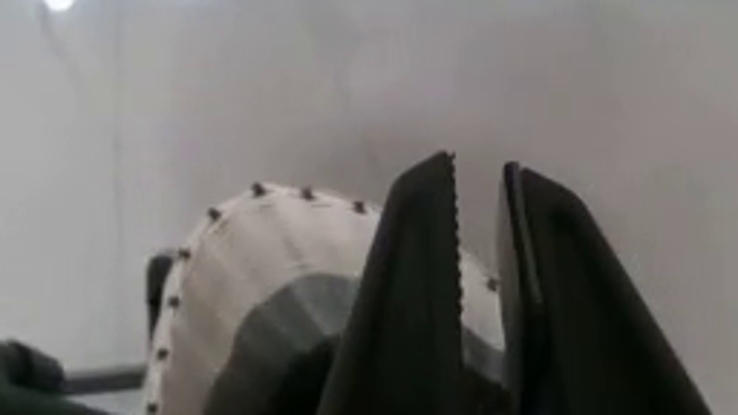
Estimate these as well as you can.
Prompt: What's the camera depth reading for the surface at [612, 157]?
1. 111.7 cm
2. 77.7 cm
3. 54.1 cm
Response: 1

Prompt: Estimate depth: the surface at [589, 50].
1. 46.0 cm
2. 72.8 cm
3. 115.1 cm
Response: 3

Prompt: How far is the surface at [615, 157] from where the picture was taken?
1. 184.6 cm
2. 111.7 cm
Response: 2

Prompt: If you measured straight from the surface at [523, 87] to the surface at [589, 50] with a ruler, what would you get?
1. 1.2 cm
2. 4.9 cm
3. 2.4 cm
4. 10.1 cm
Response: 4

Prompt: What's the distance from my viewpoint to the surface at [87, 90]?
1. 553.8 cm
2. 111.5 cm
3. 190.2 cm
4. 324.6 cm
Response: 2

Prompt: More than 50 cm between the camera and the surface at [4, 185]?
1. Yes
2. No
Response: 1

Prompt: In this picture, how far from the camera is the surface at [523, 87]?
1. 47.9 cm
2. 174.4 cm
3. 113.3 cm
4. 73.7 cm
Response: 3

